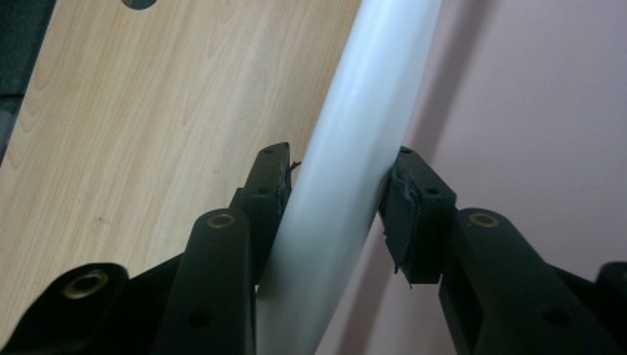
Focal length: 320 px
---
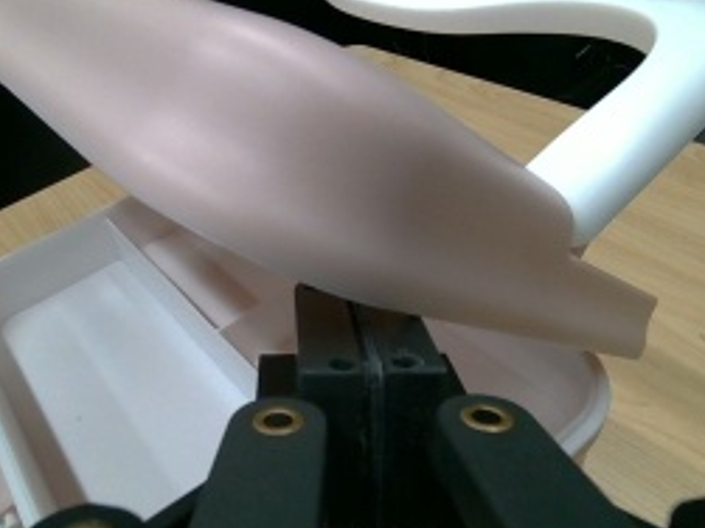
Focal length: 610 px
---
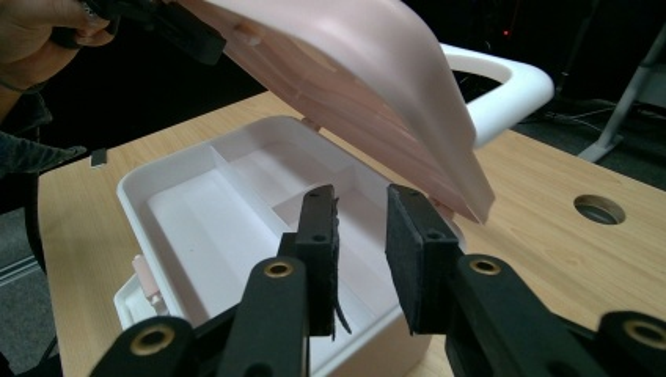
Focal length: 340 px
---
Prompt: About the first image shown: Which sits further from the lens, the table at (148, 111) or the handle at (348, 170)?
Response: The table, it's more distant.

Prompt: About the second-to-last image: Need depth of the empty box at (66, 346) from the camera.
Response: Roughly 242 mm.

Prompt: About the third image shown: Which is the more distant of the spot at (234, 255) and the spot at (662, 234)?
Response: The farther one is the spot at (662, 234).

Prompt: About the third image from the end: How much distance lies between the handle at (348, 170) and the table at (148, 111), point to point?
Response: ~318 mm

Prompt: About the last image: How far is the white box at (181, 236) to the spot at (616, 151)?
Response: roughly 1828 mm

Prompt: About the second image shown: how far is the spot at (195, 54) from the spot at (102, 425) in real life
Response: Approximately 173 mm.

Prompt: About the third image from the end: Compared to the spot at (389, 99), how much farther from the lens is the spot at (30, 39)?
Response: About 933 mm further away.

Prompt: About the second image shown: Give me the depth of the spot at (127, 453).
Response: Close to 202 mm.

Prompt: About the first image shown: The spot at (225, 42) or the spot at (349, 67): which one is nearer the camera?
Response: That's the spot at (349, 67).

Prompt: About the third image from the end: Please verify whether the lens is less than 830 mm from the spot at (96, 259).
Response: Yes.

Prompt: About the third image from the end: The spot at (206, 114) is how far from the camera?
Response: Roughly 333 mm from the viewpoint.

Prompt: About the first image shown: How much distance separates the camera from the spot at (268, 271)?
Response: Roughly 87 mm from the viewpoint.

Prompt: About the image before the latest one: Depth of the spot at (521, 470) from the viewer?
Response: Estimated at 63 mm.

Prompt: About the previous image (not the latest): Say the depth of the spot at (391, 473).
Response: It's 81 mm away.

